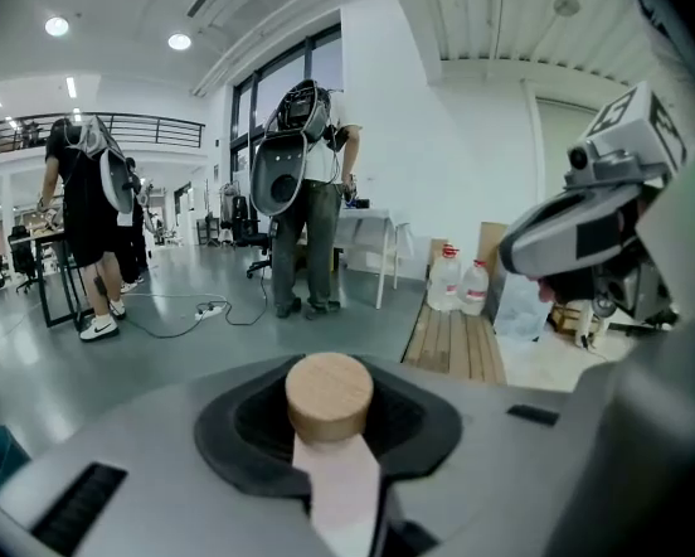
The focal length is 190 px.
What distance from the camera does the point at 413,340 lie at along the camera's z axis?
1.323 m

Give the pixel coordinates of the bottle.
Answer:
(329, 396)

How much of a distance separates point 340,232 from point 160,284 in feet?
7.520

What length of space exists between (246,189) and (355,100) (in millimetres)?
3167

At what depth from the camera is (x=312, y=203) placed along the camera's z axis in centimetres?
107.4

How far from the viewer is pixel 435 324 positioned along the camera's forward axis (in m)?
1.519

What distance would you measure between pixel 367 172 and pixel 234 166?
3911 millimetres

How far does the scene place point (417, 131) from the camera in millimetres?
1899

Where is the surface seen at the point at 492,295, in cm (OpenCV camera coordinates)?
(158.5, 20.8, 184.9)

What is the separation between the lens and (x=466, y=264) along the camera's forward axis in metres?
2.134

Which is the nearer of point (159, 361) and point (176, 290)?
point (159, 361)

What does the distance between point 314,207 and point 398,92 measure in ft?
7.420

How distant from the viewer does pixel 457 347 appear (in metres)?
1.259

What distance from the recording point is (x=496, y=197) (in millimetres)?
1771

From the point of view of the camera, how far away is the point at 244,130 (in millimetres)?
3563

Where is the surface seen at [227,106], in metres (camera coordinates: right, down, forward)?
(-3.115, -4.584, 3.290)

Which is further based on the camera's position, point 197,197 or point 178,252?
point 197,197
